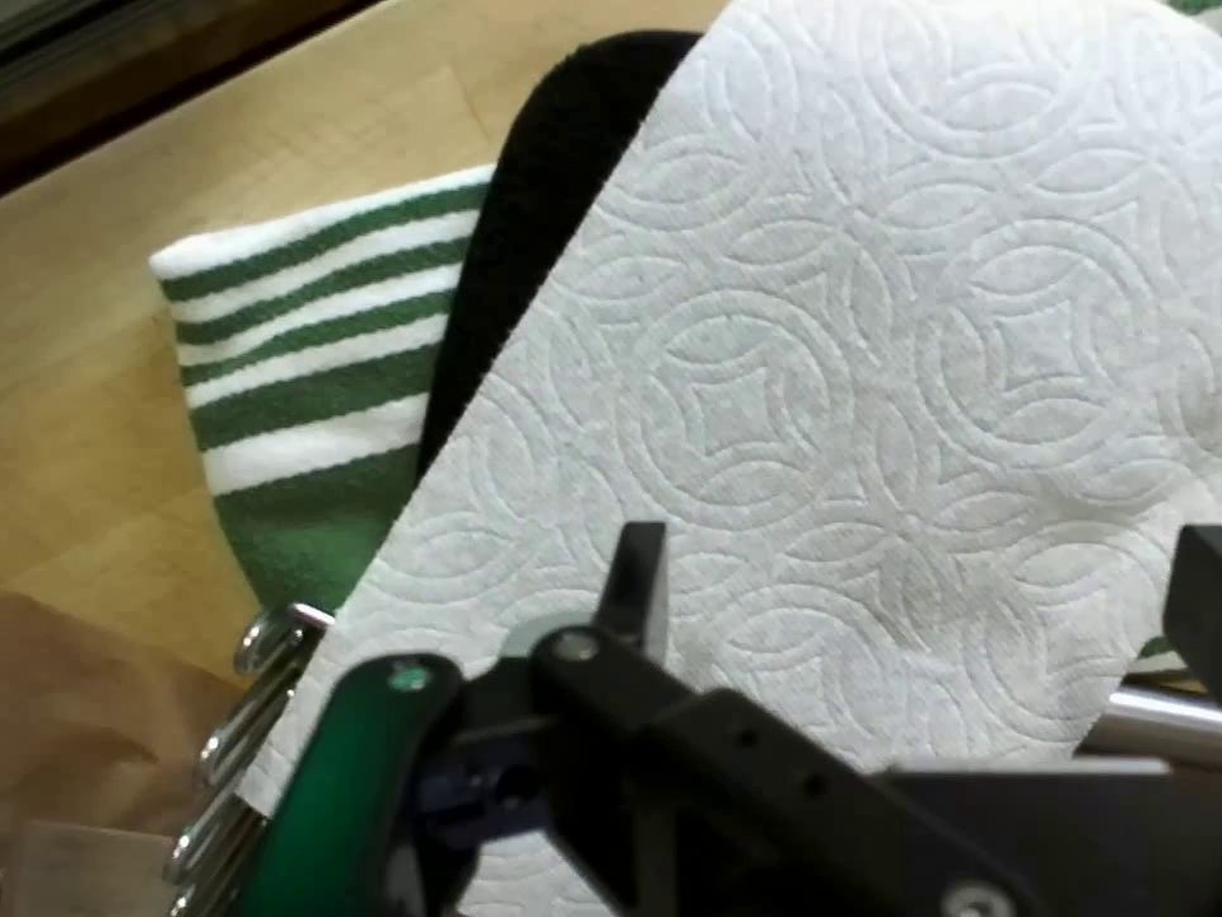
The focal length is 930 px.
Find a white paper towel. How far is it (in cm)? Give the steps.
Location: (994, 256)
Edges: (541, 291), (1122, 673)
Apparent span = sqrt((1122 - 541)^2 + (673 - 291)^2) = 695 px
True span: about 17.4 cm
Depth = focal length * true span / apparent span = 930 * 17.4 / 695 = 23.3 cm
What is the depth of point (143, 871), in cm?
26.0
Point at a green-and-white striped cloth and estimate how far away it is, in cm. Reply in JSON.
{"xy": [309, 294], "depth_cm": 23.8}
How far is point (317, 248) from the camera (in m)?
0.24
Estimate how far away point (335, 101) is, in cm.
24.9
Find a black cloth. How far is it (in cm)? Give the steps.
Location: (575, 125)
Edges: (483, 206), (559, 254)
Apparent span = sqrt((559 - 483)^2 + (254 - 206)^2) = 90 px
True span: about 2.3 cm
Depth = focal length * true span / apparent span = 930 * 2.3 / 90 = 23.8 cm
